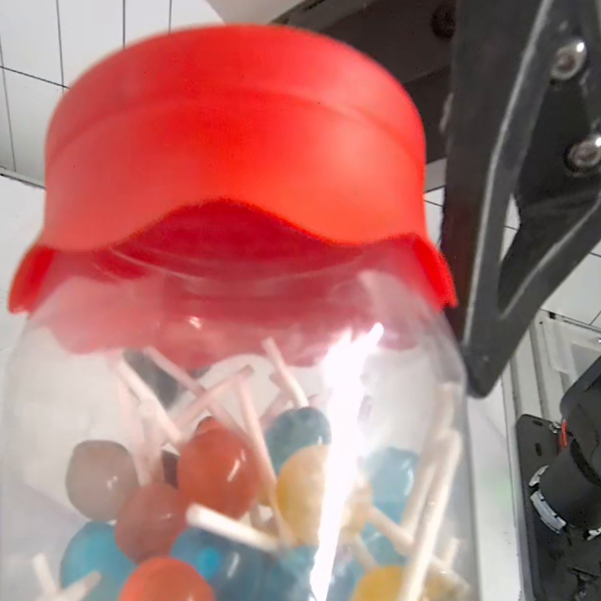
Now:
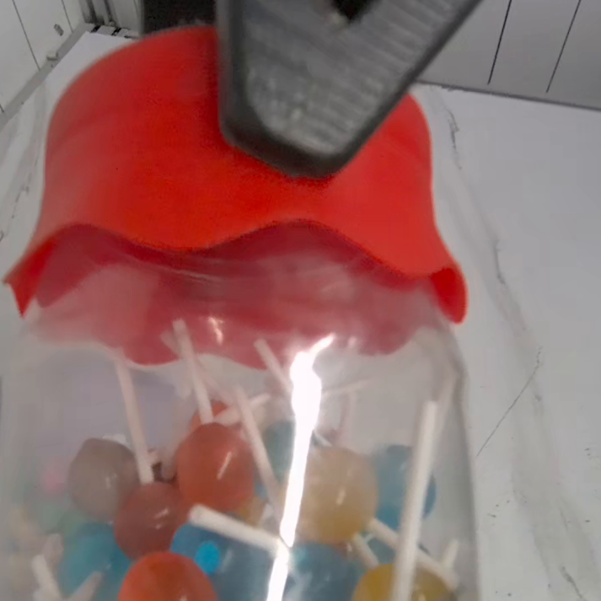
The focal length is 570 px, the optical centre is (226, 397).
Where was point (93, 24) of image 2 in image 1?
out of view
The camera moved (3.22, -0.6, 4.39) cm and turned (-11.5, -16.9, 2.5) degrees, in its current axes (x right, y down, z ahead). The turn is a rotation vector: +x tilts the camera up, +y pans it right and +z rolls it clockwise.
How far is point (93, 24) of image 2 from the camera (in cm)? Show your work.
In image 1: out of view, so can't triangulate
Depth by eye ≈ 71.8 cm
